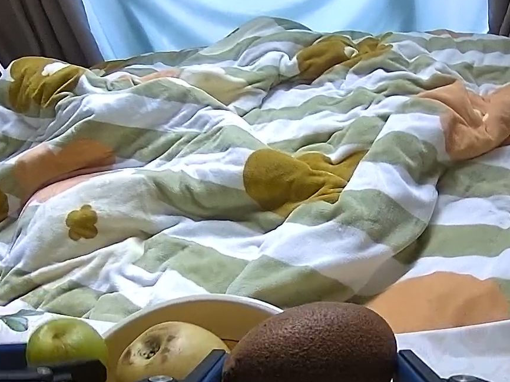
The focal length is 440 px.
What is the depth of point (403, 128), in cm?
61.1
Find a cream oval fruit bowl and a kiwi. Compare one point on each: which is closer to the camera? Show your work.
Cream oval fruit bowl: at (225, 315), depth ≈ 26.4 cm
Kiwi: at (314, 366), depth ≈ 11.3 cm
Comparison: 11.3 < 26.4
Answer: kiwi
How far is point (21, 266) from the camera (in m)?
0.63
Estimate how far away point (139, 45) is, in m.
1.30
